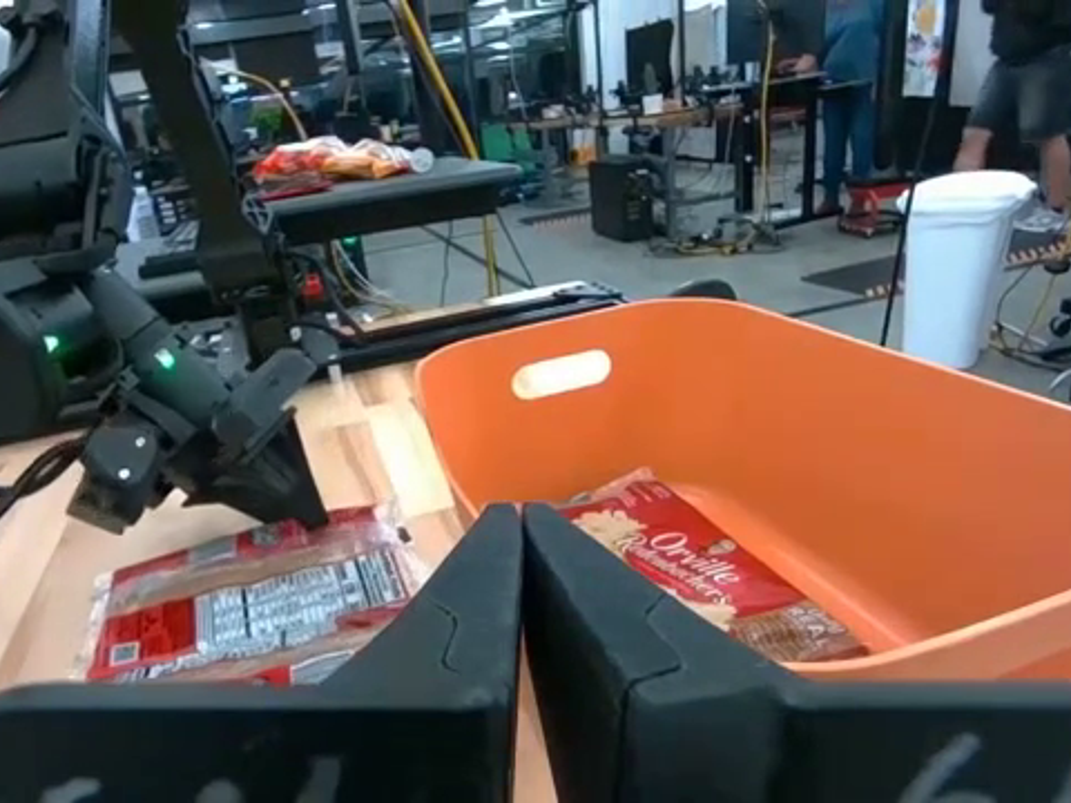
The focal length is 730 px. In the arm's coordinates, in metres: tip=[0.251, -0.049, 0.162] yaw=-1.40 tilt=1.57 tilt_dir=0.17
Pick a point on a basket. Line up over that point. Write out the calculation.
Basket: at (909, 467)
Going straight down, the gripper lands: below the image
Gap right in the image ~ 0.165 m
Gap up in the image ~ 0.173 m
Image right, in the arm's axes = (cos(yaw), sin(yaw)) = (cos(-1.40), sin(-1.40)) = (0.170, -0.985)
Image up, in the arm's axes = (-sin(yaw), cos(yaw)) = (0.985, 0.170)
Move = gap right * image right + gap up * image up = 0.165 * (0.170, -0.985) + 0.173 * (0.985, 0.170) = (0.198, -0.133) m
Goal = tip + move = (0.251, -0.049) + (0.198, -0.133) = (0.449, -0.182) m
Length of the move = sqrt(0.198**2 + (-0.133)**2) = 0.239 m
Lined up to begin with (within 0.02 m)? 0.239 >= 0.02, so no
